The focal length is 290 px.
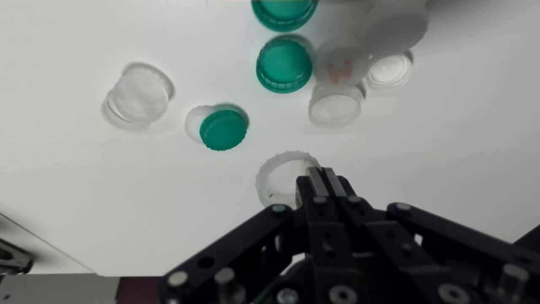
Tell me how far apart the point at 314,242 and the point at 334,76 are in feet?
0.499

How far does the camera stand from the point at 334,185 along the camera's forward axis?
141 mm

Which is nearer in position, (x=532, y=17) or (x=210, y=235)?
(x=532, y=17)

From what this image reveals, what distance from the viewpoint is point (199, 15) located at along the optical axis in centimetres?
18.8

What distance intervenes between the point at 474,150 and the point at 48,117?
1.325 ft

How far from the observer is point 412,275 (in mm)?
76

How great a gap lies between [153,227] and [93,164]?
152mm

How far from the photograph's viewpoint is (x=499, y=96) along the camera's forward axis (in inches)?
9.25

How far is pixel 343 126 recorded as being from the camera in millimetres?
252

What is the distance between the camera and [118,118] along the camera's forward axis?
256 millimetres

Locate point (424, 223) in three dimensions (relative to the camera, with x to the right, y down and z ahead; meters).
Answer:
(0.060, 0.027, 0.110)

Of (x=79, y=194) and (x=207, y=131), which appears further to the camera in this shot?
(x=79, y=194)

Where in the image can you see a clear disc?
[266, 180]

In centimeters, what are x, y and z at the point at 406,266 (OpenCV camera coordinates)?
(3.9, 3.2, 8.0)

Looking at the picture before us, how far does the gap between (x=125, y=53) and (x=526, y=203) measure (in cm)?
47.6

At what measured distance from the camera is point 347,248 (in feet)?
0.288

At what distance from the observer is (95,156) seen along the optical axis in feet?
0.986

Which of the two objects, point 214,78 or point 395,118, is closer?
point 214,78
